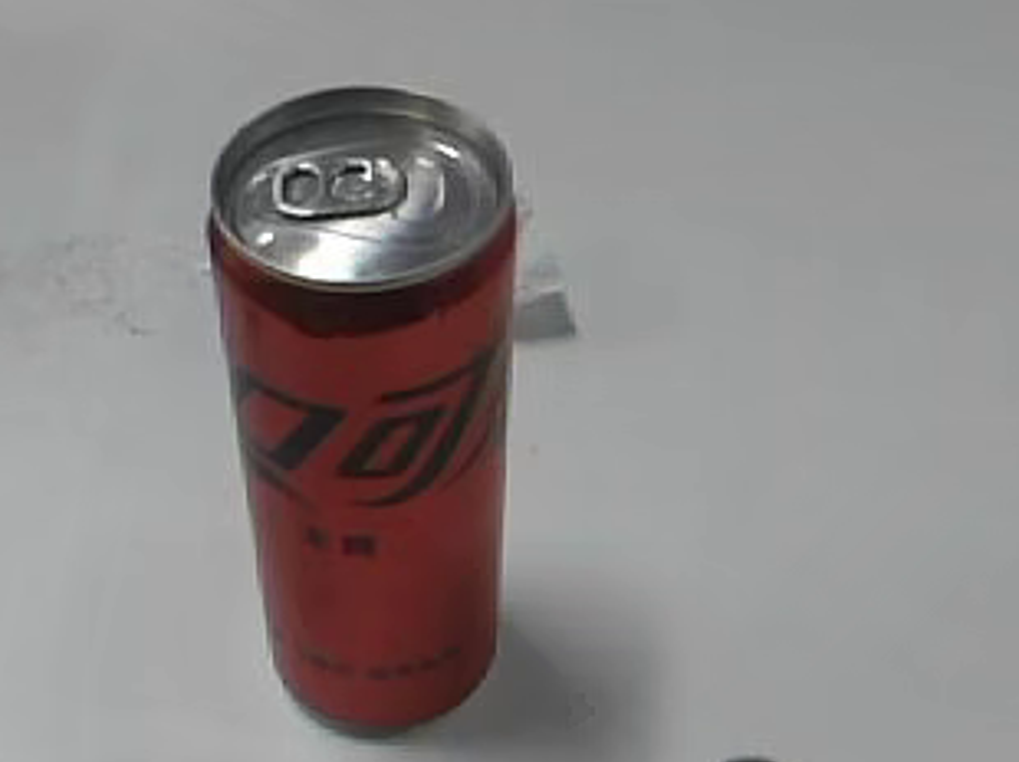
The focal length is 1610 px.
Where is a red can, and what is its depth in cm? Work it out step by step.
Pixel: (359, 201)
Endpoints: (238, 410), (504, 410)
Span in the image = 504 − 238 = 266 px
Physical span ≈ 5.1 cm
Distance from the camera = focal length × physical span ÷ span in the image = 1610 × 5.1 ÷ 266 = 30.9 cm
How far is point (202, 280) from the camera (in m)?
0.48
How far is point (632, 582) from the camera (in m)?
0.41
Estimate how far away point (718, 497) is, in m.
0.42
